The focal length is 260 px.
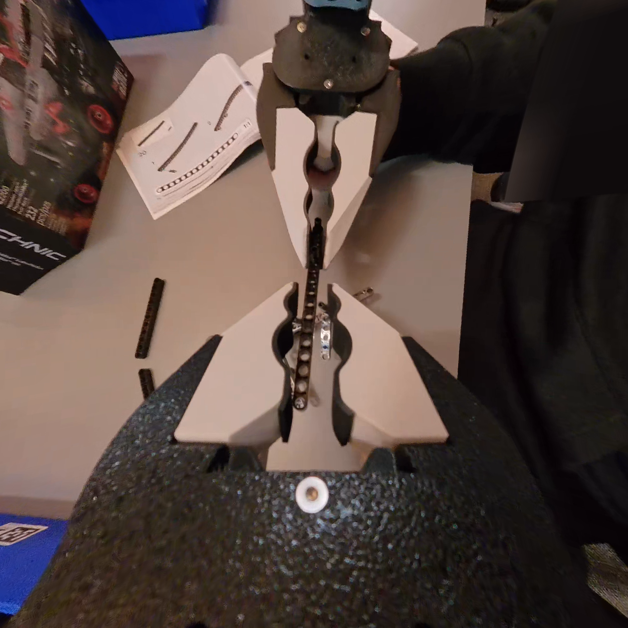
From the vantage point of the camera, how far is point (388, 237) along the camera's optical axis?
0.906 ft

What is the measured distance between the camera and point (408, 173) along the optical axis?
0.290 m

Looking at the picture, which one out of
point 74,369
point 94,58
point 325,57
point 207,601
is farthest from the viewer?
point 94,58

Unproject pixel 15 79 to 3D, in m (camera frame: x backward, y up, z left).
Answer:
(-0.240, 0.214, 0.272)

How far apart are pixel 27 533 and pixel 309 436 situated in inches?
9.53

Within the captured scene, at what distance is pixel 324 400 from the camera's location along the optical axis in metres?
0.246

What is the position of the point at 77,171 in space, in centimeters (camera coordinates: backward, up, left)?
(-29.8, 16.1, 26.8)

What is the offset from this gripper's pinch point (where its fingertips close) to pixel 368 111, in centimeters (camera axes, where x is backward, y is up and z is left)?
(-1.6, 11.6, -3.5)

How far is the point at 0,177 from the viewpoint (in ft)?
0.769

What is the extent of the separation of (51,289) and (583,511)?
1.967ft

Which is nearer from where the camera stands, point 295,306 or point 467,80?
point 295,306

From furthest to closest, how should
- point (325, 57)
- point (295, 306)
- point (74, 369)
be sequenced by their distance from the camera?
point (74, 369) → point (325, 57) → point (295, 306)

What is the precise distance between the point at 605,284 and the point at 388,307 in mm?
171

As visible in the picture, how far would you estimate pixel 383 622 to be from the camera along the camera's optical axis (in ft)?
0.121

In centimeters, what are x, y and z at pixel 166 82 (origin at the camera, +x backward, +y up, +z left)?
(-36.0, 31.6, 20.1)

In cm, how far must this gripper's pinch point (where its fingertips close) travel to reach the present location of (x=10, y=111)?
33.3

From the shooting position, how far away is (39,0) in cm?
25.3

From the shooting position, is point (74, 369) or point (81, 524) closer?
point (81, 524)

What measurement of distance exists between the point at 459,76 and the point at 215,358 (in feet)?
1.013

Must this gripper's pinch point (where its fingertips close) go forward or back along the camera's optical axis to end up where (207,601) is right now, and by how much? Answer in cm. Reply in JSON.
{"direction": "back", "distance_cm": 11.4}

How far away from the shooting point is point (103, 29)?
0.377 m

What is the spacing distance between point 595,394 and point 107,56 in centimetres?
63.0

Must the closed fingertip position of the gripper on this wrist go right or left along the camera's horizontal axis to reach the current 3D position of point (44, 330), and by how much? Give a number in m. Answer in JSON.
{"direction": "left", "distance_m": 0.299}

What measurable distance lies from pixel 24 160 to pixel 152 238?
119mm

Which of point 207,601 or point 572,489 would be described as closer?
point 207,601

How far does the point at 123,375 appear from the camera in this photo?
0.272 m

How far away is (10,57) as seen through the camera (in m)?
0.235
